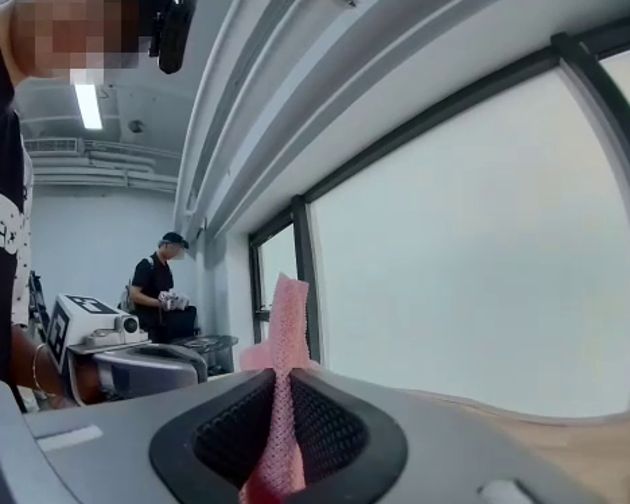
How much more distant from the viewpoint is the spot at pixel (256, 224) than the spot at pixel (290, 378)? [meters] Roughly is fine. 1.8
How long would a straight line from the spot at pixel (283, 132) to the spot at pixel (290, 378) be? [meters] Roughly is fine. 1.3
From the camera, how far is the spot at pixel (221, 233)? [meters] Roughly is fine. 2.2
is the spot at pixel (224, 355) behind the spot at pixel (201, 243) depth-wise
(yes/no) No.
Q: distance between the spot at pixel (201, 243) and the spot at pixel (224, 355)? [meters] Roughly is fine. 1.5
